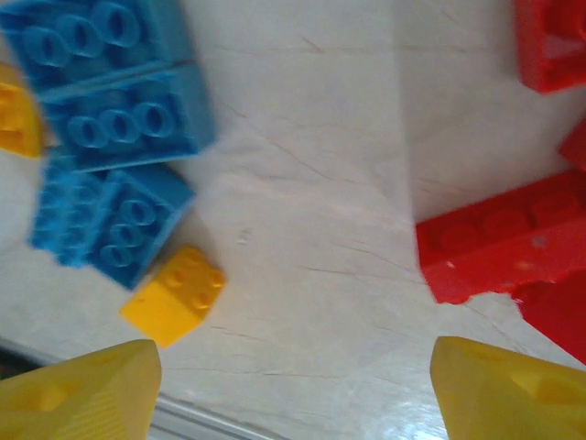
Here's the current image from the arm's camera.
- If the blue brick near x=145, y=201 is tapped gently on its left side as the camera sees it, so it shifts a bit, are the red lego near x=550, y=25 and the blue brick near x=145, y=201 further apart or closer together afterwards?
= closer together
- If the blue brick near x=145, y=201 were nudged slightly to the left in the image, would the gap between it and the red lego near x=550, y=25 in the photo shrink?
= no
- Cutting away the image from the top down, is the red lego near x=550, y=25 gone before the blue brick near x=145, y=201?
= yes
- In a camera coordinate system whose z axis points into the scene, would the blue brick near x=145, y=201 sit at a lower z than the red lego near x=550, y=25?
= no
